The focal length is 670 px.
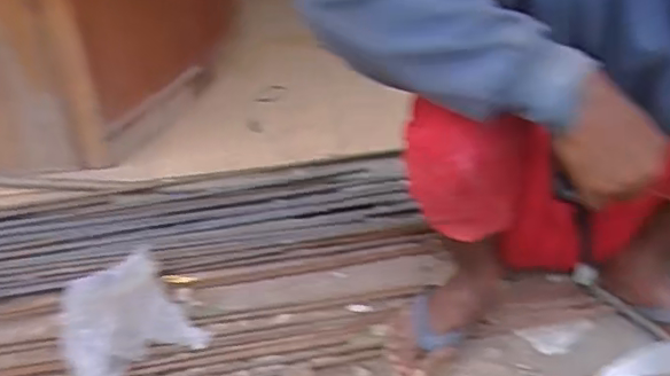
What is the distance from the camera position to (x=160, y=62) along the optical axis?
1.504 m

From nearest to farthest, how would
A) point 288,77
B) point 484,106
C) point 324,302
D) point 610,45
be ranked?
point 484,106 < point 610,45 < point 324,302 < point 288,77

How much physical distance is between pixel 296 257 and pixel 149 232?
0.261 m

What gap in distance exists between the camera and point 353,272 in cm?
108.2

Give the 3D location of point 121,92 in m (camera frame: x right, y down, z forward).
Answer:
(-0.437, -0.195, 1.368)

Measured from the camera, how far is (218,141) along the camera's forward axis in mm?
1412

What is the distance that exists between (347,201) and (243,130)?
356mm

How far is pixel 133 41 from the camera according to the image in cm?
141.9

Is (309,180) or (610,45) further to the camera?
(309,180)

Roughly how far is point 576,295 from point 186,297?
596 mm

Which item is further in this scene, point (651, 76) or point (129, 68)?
point (129, 68)

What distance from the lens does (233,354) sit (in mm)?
960

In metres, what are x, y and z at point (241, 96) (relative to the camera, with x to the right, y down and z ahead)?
(-0.222, -0.217, 1.589)

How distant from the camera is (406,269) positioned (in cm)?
107.0

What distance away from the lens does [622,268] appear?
2.974 feet

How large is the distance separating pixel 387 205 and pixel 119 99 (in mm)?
597

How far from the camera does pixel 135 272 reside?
1.008 m

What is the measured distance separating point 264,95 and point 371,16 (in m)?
1.025

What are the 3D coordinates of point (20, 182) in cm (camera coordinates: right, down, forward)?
(-61.5, -1.0, 130.7)

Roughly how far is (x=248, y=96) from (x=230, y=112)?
9.2 cm

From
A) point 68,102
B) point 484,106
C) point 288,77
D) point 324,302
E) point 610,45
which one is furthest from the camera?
point 288,77

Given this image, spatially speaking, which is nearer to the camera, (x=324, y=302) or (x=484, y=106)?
(x=484, y=106)

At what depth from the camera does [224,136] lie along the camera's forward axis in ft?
4.691
